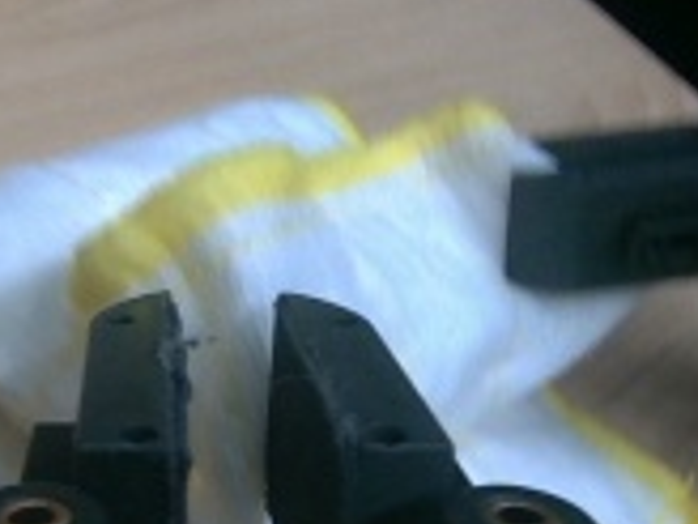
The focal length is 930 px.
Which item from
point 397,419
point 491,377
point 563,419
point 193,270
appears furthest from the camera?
point 563,419

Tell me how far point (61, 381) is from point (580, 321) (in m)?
0.109

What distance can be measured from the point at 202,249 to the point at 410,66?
0.736 ft

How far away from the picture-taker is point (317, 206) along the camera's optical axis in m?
0.140

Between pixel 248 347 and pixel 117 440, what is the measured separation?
0.113ft

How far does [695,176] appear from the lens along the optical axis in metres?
0.180

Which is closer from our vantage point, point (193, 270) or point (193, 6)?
point (193, 270)

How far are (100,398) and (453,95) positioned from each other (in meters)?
0.259

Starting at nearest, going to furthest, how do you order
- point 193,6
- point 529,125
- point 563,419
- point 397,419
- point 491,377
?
point 397,419, point 491,377, point 563,419, point 193,6, point 529,125

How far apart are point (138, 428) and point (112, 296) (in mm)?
42

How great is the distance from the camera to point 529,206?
17.8 cm

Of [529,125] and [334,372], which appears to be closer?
[334,372]

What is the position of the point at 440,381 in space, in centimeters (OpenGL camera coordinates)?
(1.4, -2.0, -15.6)

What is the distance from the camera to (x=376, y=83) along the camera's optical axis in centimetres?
30.3

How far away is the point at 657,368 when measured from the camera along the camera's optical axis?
276 mm

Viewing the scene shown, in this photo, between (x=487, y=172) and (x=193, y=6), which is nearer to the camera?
(x=487, y=172)

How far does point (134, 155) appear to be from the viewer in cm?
16.5

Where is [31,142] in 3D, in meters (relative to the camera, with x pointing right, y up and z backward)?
(-0.069, 0.027, -0.196)

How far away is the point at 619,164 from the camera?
0.182 metres

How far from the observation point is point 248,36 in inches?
11.02

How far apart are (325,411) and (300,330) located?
1.6 cm

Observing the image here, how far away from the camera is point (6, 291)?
123 millimetres

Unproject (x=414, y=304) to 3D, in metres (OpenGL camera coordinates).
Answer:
(0.010, -0.007, -0.154)
